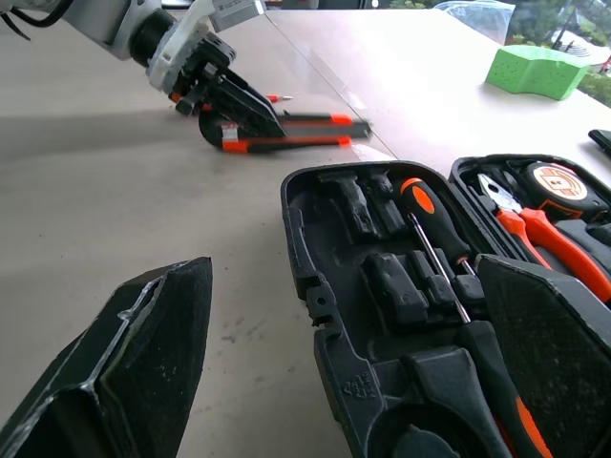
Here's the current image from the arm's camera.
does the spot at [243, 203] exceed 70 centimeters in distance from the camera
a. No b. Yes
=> a.
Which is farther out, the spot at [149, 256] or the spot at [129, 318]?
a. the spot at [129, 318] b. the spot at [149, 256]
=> b.
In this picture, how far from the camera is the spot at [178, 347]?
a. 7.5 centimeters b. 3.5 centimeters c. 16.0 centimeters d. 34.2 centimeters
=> a.
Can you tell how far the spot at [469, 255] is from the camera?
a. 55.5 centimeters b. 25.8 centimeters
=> b.
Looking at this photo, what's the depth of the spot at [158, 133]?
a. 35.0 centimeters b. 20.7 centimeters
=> a.
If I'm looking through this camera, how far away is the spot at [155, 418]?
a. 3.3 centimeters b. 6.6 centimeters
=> b.
